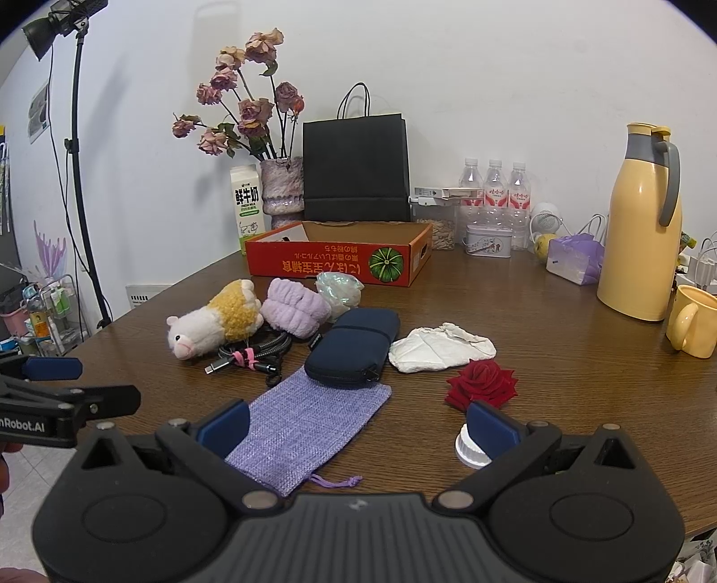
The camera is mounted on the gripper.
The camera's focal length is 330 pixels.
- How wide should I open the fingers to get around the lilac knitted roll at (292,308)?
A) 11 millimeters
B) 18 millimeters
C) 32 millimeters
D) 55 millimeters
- D
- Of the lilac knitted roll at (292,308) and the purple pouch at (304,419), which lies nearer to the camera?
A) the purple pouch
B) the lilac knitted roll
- A
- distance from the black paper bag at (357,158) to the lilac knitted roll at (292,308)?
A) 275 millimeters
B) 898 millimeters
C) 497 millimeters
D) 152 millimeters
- C
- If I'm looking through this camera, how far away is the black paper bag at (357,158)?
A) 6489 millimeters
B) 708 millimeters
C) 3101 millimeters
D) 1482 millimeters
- B
